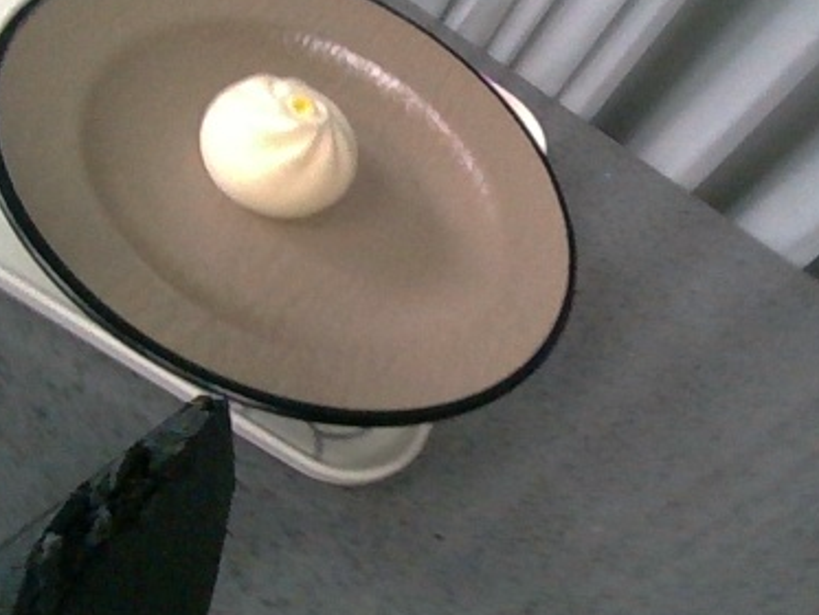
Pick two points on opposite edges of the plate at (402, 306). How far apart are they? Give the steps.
True size ≈ 22.3 cm
Opposite edges: (0, 37), (554, 337)
Size in the image = √((554 − 0)² + (337 − 37)²) = 630 px
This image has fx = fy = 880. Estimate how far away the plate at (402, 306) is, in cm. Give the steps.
Distance = focal length × true size ÷ size in the image = 880 × 22.3 ÷ 630 = 31.1 cm
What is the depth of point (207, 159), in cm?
32.9
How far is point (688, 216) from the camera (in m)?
0.579
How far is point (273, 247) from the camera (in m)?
0.329
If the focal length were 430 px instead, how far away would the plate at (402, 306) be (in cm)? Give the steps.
Distance = focal length × true size ÷ size in the image = 430 × 22.3 ÷ 630 = 15.2 cm
